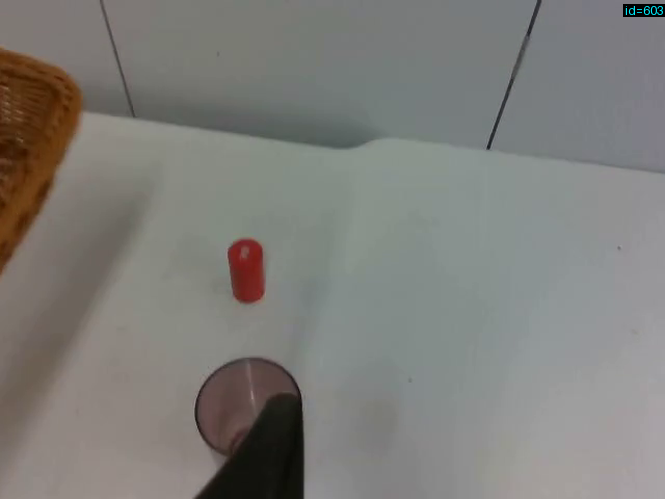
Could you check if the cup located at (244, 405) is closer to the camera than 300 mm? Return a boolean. false
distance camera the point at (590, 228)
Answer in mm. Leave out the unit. 639
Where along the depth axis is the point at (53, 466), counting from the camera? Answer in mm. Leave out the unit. 478
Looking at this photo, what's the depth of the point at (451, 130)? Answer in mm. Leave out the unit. 681
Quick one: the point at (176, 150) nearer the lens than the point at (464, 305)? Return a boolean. false
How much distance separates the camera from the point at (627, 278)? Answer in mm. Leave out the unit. 605
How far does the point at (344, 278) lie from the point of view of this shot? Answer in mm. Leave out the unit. 590
